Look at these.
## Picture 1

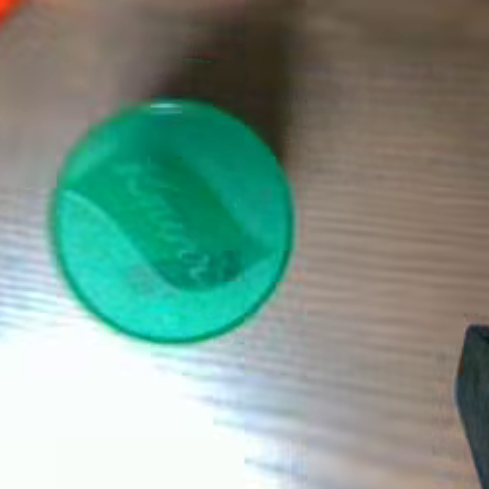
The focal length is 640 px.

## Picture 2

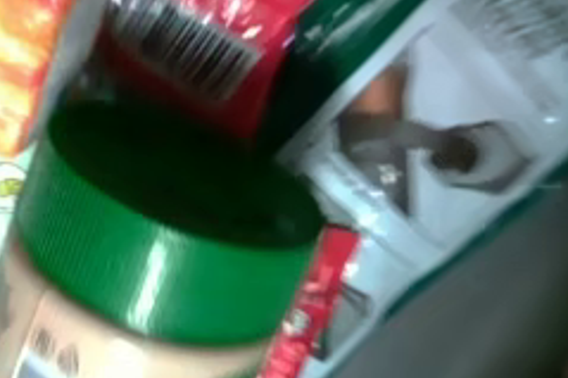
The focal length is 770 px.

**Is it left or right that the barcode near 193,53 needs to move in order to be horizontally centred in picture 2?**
right

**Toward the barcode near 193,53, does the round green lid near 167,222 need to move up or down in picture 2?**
up

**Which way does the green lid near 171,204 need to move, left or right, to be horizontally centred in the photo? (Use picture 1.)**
right

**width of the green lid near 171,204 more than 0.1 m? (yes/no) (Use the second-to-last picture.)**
no

